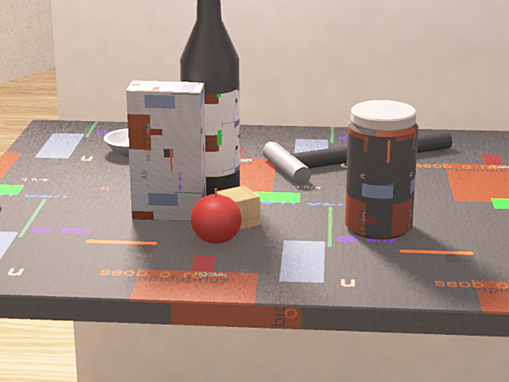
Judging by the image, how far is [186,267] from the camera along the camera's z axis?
1.255 m

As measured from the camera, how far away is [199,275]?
1234mm

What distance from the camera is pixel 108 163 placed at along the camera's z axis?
61.87 inches

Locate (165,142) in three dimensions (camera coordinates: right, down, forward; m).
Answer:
(-0.110, -0.060, 1.340)

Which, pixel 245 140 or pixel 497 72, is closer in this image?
pixel 245 140

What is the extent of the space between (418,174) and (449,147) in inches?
4.58

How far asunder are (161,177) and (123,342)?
33.65 inches

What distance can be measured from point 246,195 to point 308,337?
2.662ft

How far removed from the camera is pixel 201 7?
135.5 cm

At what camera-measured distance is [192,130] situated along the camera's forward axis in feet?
4.368

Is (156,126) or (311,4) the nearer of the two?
(156,126)

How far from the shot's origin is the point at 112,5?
6.212ft

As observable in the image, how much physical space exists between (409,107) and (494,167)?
30.0 cm

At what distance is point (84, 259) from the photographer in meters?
1.274

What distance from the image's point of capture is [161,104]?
1323 mm

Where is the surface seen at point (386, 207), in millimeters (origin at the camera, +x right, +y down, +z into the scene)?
(157, 19, 1303)
